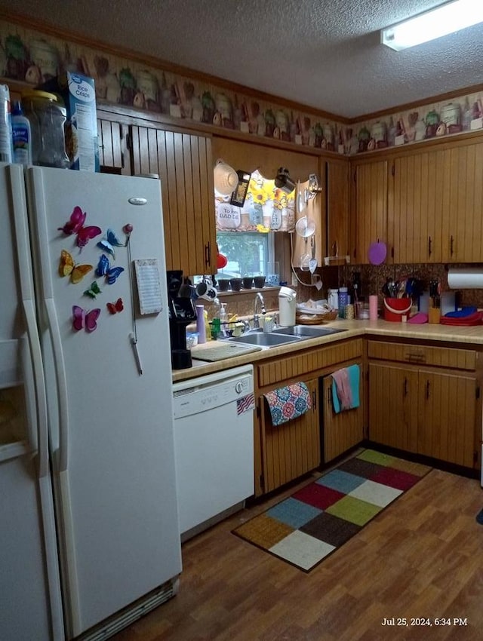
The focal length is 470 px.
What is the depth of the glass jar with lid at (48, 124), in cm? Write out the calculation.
Opposite edges: (41, 90), (54, 167)
Physical span ≈ 27.3 cm
Span in pixels = √((54 - 41)² + (167 - 90)²) = 78 px
Depth = focal length × physical span / span in pixels = 470 × 27.3 / 78 = 164.5 cm
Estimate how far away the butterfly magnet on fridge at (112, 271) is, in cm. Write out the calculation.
Opposite edges: (99, 256), (122, 273)
Physical span ≈ 9.9 cm
Span in pixels = √((122 - 99)² + (273 - 256)²) = 29 px
Depth = focal length × physical span / span in pixels = 470 × 9.9 / 29 = 160.4 cm
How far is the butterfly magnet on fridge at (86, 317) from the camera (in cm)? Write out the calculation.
Opposite edges: (71, 317), (99, 316)
Physical span ≈ 9.5 cm
Span in pixels = √((99 - 71)² + (317 - 316)²) = 28 px
Depth = focal length × physical span / span in pixels = 470 × 9.5 / 28 = 159.5 cm
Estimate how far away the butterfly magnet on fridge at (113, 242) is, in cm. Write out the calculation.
Opposite edges: (106, 231), (125, 247)
Physical span ≈ 9.0 cm
Span in pixels = √((125 - 106)² + (247 - 231)²) = 25 px
Depth = focal length × physical span / span in pixels = 470 × 9.0 / 25 = 169.2 cm
